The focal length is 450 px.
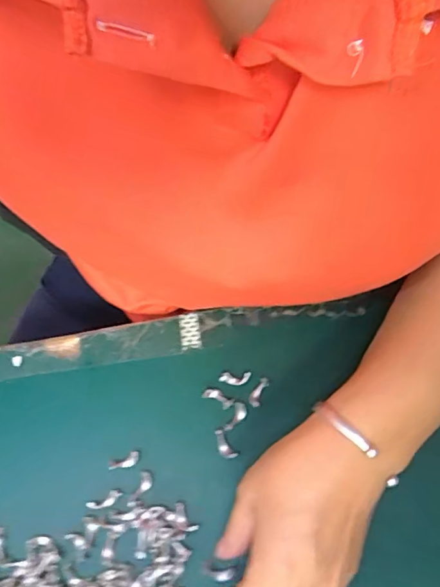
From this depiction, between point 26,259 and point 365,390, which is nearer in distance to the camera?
point 365,390

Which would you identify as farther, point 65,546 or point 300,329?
point 300,329

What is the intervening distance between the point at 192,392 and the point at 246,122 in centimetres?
19.4

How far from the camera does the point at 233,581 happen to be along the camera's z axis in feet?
0.910

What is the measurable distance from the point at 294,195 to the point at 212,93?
2.33 inches

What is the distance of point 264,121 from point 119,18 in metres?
0.069

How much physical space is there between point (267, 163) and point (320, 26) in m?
0.066

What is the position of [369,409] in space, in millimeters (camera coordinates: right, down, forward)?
(79, 61, 237)

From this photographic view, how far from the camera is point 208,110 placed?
0.193 m

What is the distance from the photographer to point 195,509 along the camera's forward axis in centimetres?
29.1

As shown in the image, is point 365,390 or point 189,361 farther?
point 189,361

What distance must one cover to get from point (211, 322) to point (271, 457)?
11.9 cm

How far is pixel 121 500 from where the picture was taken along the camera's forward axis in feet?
0.965

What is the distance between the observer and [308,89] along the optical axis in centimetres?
16.9

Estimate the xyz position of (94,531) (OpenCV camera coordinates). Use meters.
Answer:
(-0.080, 0.152, 0.290)

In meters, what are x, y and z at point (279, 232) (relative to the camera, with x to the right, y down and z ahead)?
(0.030, -0.031, 0.230)

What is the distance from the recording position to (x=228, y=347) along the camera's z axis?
0.330 metres

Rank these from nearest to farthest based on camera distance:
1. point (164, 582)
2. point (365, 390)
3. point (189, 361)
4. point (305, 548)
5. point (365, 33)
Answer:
point (365, 33) → point (305, 548) → point (365, 390) → point (164, 582) → point (189, 361)

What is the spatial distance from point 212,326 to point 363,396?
131 millimetres

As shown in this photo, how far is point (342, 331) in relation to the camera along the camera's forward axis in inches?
13.19

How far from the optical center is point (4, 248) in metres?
1.103

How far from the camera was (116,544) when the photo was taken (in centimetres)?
28.4

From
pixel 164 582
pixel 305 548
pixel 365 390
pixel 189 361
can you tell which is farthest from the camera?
pixel 189 361
